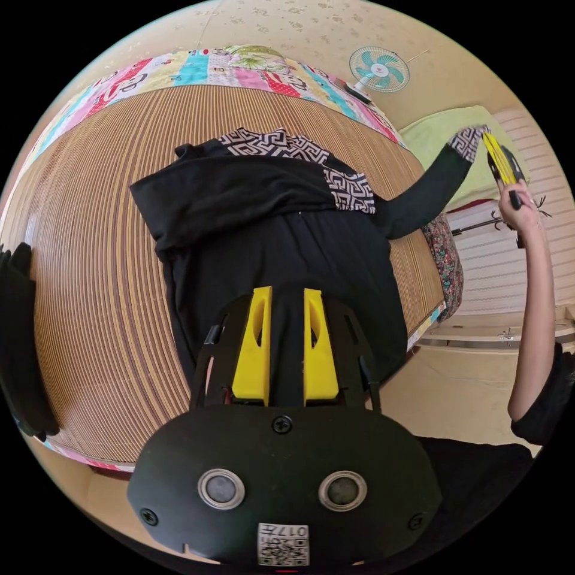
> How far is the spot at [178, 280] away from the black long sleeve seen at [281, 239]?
0.153 m
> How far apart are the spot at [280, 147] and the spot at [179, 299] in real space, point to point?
0.332 m
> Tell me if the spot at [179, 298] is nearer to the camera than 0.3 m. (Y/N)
Y
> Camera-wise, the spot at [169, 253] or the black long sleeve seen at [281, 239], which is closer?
The spot at [169, 253]
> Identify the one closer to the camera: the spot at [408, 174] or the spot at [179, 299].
The spot at [179, 299]
